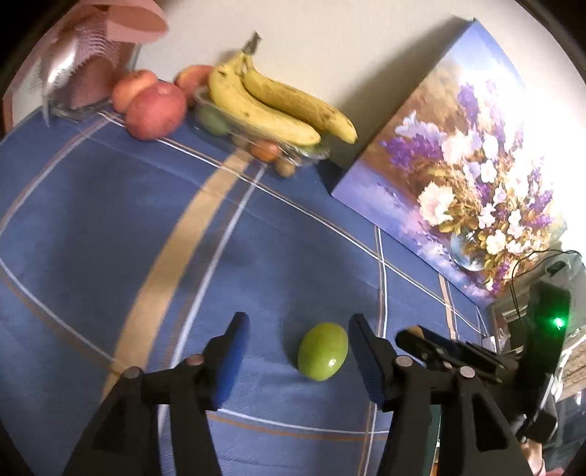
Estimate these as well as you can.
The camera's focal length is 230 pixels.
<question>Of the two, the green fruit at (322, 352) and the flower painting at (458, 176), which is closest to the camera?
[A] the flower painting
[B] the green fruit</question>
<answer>B</answer>
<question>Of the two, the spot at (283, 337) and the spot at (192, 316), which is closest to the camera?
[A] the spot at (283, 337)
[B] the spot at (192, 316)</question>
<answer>B</answer>
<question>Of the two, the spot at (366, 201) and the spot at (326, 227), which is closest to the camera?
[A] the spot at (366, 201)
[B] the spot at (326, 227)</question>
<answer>B</answer>
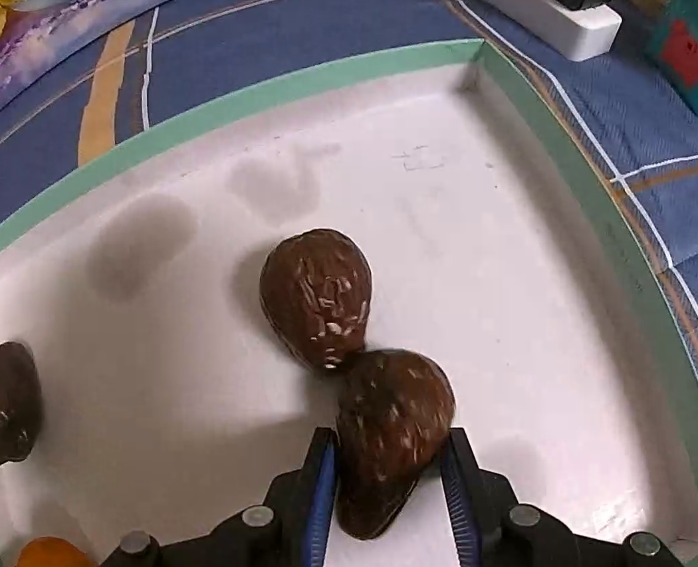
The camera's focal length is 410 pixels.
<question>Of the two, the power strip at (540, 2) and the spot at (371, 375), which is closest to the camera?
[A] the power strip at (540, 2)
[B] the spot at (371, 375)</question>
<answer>B</answer>
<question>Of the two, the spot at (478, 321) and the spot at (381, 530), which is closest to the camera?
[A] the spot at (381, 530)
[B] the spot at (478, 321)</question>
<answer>A</answer>
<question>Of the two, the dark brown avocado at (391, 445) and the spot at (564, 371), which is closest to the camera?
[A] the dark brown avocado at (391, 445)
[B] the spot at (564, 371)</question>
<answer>A</answer>
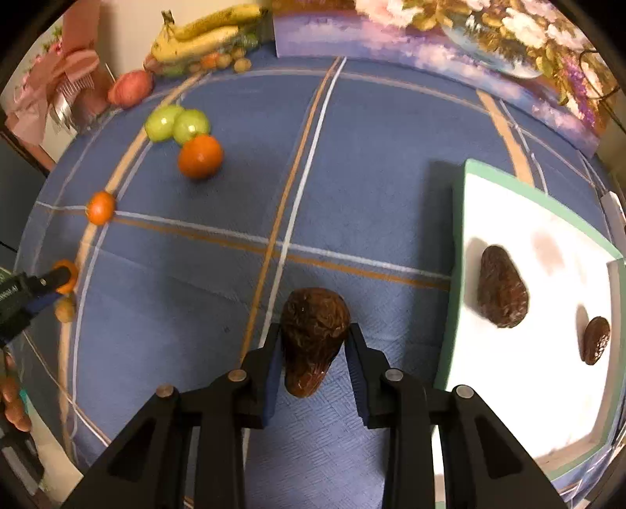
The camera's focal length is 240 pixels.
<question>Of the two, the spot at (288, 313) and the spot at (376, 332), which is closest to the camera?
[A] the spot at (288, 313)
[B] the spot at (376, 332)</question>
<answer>A</answer>
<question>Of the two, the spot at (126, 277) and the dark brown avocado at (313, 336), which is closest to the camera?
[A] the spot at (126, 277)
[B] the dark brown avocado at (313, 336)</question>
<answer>B</answer>
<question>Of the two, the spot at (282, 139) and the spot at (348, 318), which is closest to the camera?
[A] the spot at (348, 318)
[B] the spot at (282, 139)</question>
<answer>A</answer>
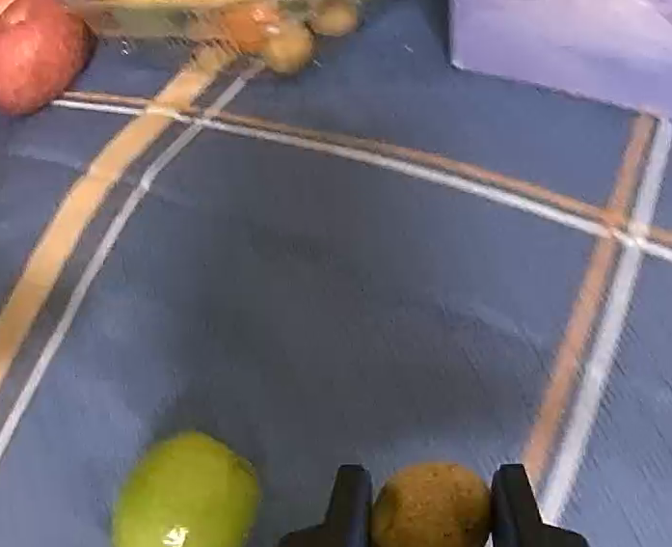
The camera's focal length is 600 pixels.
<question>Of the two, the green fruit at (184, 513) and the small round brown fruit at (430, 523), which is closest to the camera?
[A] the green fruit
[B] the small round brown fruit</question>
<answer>B</answer>
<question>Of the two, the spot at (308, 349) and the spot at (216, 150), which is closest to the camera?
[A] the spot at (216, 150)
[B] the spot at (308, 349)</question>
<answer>B</answer>
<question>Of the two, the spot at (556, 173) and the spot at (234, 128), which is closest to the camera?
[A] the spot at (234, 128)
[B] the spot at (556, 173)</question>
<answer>B</answer>
